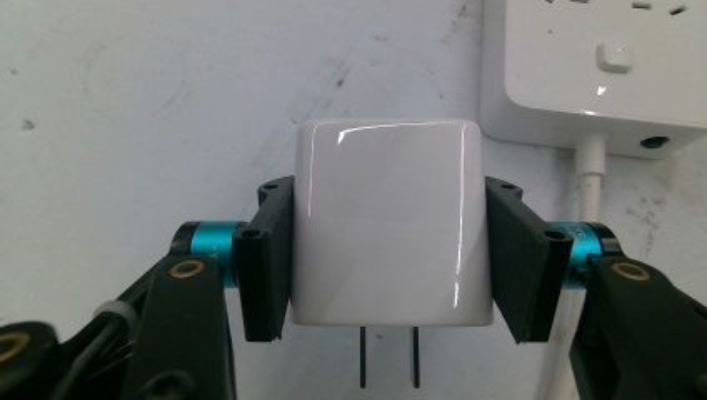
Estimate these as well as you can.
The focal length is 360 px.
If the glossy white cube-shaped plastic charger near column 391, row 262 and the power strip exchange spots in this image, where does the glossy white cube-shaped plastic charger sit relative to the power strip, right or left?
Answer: right
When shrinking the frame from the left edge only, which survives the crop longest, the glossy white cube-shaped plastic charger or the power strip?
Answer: the power strip
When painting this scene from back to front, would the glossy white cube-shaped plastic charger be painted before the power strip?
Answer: no
